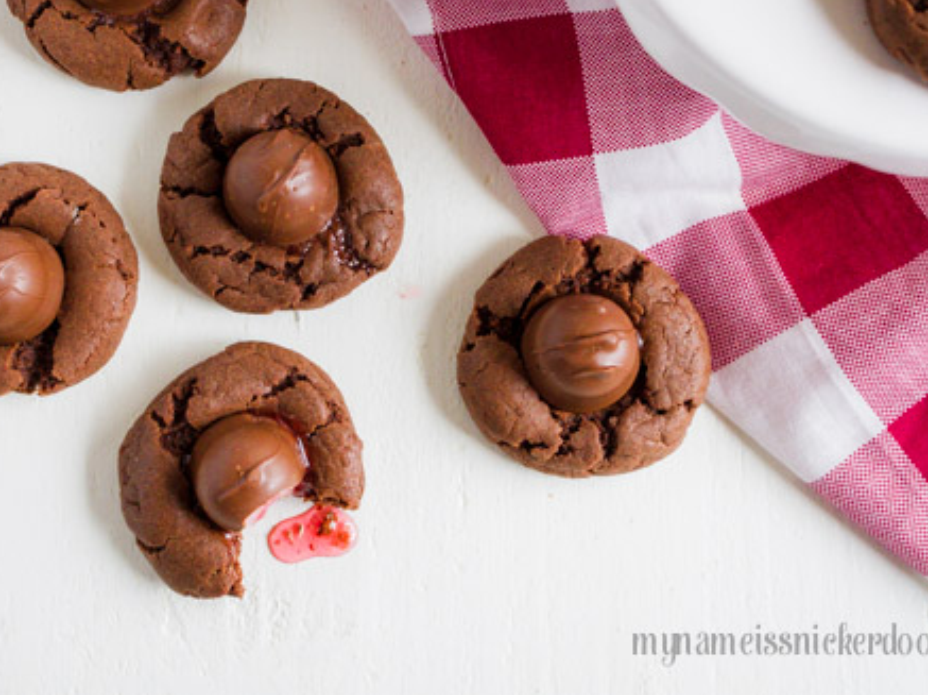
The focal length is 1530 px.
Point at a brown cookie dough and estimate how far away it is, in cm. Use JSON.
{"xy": [179, 432], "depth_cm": 31.5}
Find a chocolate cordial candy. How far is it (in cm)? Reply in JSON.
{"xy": [3, 285], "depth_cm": 30.2}
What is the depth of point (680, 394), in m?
0.312
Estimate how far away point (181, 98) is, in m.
0.330
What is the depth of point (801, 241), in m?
0.322
